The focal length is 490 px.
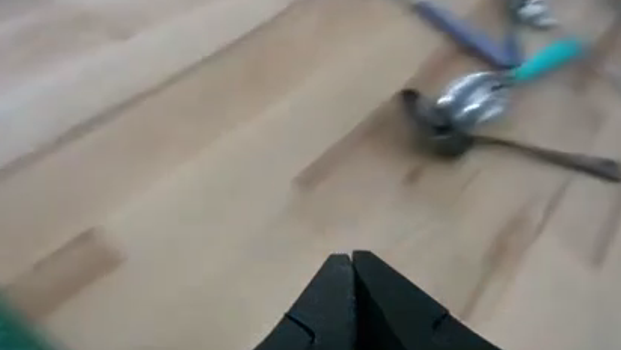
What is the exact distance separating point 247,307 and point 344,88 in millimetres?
155

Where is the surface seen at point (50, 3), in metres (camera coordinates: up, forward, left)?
(0.099, 0.279, 0.150)

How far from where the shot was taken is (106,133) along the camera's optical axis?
24.5 centimetres

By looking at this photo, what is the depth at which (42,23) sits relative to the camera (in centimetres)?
27.0

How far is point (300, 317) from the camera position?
73 millimetres

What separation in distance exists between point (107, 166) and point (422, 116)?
0.616ft

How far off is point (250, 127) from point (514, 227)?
168mm

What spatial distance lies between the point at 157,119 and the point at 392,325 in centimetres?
21.6

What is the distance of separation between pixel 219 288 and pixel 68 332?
64mm

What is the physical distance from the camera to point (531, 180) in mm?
341

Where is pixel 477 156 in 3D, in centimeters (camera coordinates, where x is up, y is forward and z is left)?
(1.2, 31.6, -10.7)

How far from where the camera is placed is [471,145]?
0.320 meters

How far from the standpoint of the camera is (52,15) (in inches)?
10.82

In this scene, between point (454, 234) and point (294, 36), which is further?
point (294, 36)

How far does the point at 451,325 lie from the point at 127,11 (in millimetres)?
285

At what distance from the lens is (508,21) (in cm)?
45.6

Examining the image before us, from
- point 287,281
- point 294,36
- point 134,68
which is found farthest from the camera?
point 294,36

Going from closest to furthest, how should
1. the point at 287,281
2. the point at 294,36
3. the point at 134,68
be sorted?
the point at 287,281, the point at 134,68, the point at 294,36

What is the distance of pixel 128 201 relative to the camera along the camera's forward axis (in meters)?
0.230

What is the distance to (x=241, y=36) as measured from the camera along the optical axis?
31.0 cm

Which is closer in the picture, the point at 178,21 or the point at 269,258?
the point at 269,258

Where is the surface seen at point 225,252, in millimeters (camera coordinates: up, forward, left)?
(-37, 231, 41)

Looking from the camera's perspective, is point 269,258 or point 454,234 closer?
point 269,258
